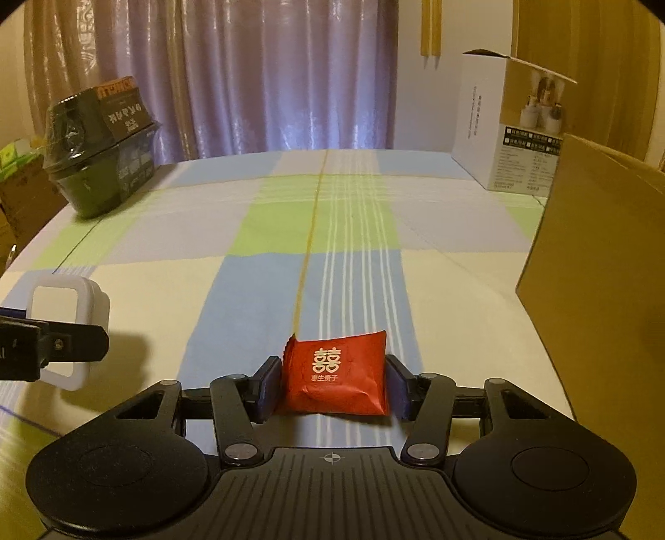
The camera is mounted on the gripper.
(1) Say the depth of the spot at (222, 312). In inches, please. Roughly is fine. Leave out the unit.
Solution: 8
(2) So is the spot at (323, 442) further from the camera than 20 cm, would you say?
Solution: no
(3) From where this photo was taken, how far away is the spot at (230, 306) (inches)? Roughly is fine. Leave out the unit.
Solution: 8
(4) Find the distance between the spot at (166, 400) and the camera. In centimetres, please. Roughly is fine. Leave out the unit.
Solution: 7
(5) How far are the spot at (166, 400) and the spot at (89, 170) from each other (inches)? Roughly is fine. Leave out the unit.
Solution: 14
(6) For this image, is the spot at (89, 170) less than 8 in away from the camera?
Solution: no
